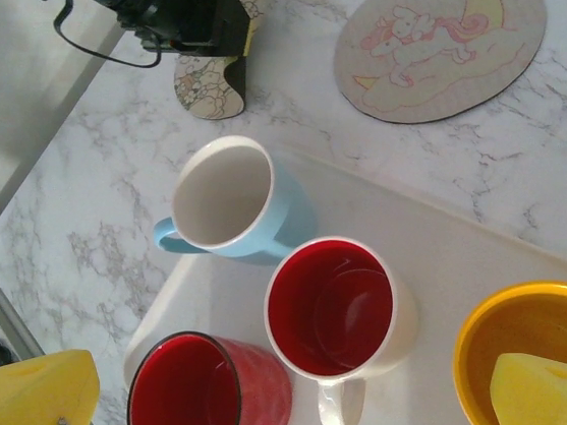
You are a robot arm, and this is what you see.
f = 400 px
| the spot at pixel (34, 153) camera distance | 62.4 cm |
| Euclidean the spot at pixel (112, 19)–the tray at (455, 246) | 62.7 cm |
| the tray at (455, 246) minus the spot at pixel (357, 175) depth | -5.2 cm |
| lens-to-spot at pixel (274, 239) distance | 27.5 cm |
